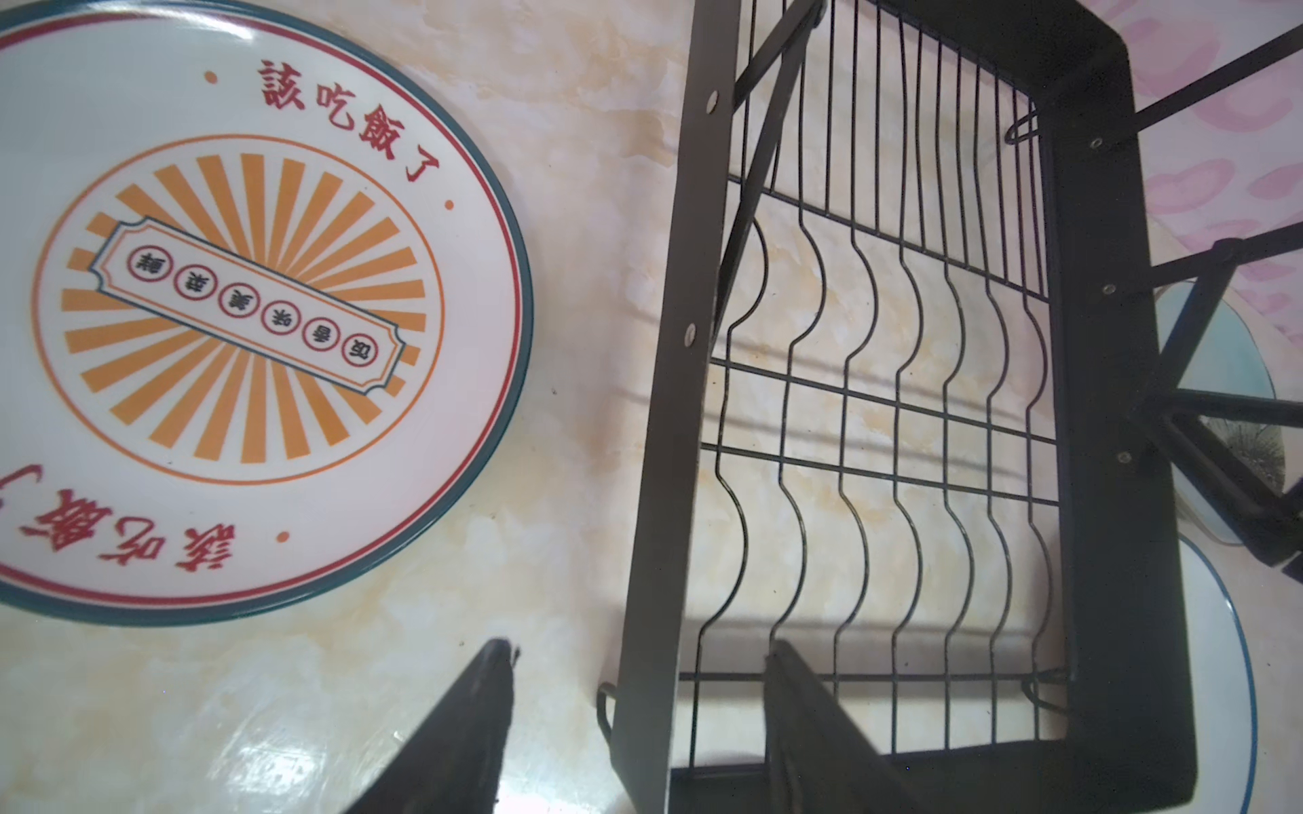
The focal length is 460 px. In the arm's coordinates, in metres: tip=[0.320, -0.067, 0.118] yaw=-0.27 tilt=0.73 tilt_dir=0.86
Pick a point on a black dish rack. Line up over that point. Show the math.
Black dish rack: pixel (997, 224)
Where the gripper would land: (546, 575)
Error right in the picture ~ 0.316 m
Error up in the picture ~ 0.210 m
Picture right, in the arm's axes = (cos(yaw), sin(yaw)) = (cos(-0.27), sin(-0.27)) = (0.964, -0.267)
Picture up, in the arm's axes = (-sin(yaw), cos(yaw)) = (0.267, 0.964)
Move = error right * picture right + error up * picture up = 0.316 * (0.964, -0.267) + 0.210 * (0.267, 0.964) = (0.361, 0.118) m
New position = tip + move = (0.320, -0.067) + (0.361, 0.118) = (0.681, 0.051) m
Distance to move = sqrt(0.361**2 + 0.118**2) = 0.380 m
Already lined up (within 0.02 m)? 0.380 >= 0.02, so no
